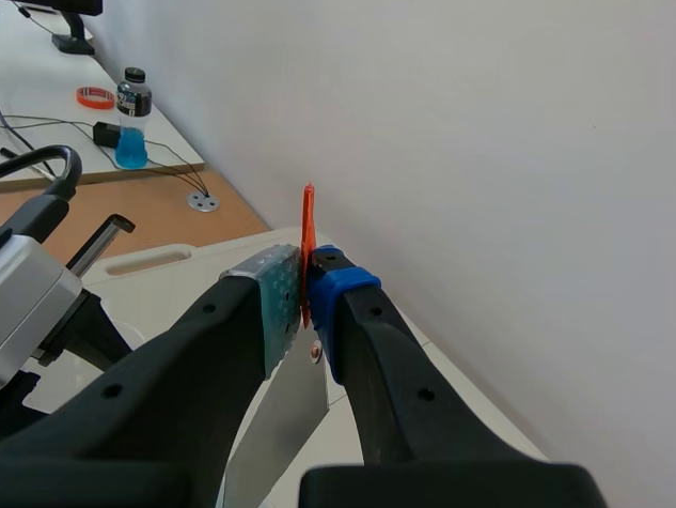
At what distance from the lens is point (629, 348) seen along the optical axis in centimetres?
51.4

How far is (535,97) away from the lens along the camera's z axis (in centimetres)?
52.6

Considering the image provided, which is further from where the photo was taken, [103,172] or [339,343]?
[103,172]

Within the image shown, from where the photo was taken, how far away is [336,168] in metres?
0.805

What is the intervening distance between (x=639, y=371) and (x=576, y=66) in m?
0.384

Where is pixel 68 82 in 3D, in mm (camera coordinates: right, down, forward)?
(-758, -481, 1173)

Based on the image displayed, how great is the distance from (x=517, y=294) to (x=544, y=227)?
0.108 meters

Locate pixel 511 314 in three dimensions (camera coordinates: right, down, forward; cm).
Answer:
(25.9, 9.1, 61.9)

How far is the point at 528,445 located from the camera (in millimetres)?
495

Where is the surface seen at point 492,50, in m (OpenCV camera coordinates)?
(0.207, -0.272, 0.550)

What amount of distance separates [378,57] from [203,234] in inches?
20.16

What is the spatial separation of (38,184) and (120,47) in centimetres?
73.1

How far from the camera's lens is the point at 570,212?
0.528m

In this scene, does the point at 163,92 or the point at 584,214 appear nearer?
the point at 584,214

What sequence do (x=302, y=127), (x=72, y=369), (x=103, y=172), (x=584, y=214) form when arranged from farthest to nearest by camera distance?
(x=103, y=172)
(x=302, y=127)
(x=584, y=214)
(x=72, y=369)

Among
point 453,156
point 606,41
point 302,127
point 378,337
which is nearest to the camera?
point 378,337

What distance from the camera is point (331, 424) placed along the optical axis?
0.431 meters

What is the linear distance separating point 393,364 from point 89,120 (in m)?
1.243

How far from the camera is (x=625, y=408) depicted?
532 mm

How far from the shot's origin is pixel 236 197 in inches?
41.39

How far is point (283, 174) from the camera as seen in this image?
36.31 inches

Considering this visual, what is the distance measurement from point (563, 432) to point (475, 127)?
0.461 meters

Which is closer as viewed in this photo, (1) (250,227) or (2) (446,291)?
(2) (446,291)
